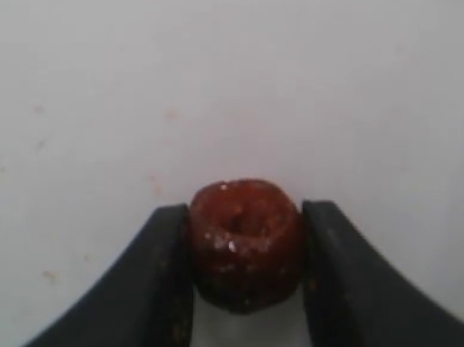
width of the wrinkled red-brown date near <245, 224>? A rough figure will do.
Probably around 2 cm.

